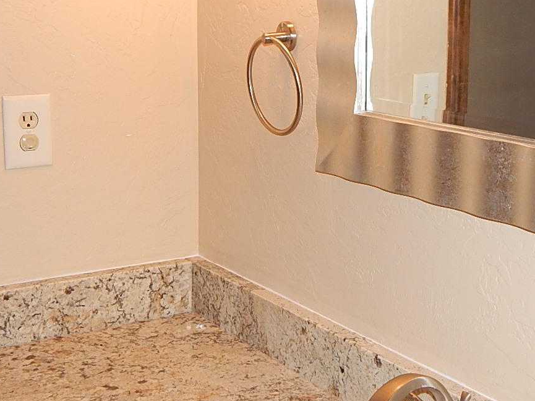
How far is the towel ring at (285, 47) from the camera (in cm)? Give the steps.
Edge pixels: (278, 24), (290, 134)
Actual size ≈ 17.6 cm
Apparent size = √((290 − 278)² + (134 − 24)²) = 111 px
Focal length ≈ 970 px
Distance from the camera = focal length × actual size / apparent size = 970 × 17.6 / 111 = 153.8 cm
